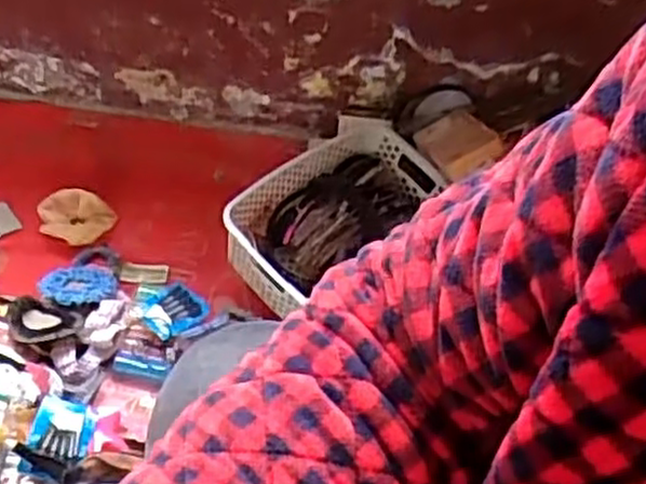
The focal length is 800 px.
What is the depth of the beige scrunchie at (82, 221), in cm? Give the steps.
Opposite edges: (38, 217), (117, 217)
Actual size ≈ 11.5 cm
Apparent size = 117 − 38 = 79 px
Depth = focal length × actual size / apparent size = 800 × 11.5 / 79 = 116.5 cm
